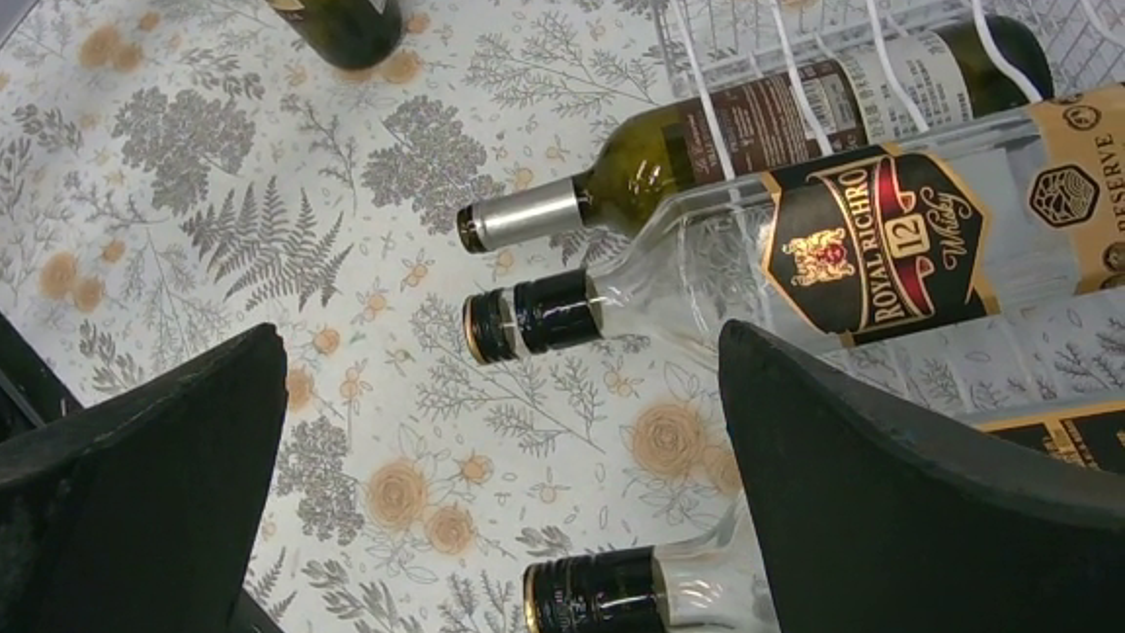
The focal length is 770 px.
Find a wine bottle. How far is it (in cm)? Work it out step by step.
Position in the image: (879, 241)
Edge pixels: (784, 168), (828, 348)
Size in pixels = √((828 - 784)² + (348 - 168)²) = 185 px
True size ≈ 6.1 cm
Distance = focal length × true size / size in pixels = 770 × 6.1 / 185 = 25.4 cm
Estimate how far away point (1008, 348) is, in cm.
40.0
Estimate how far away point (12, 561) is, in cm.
6.8
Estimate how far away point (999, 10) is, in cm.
45.6
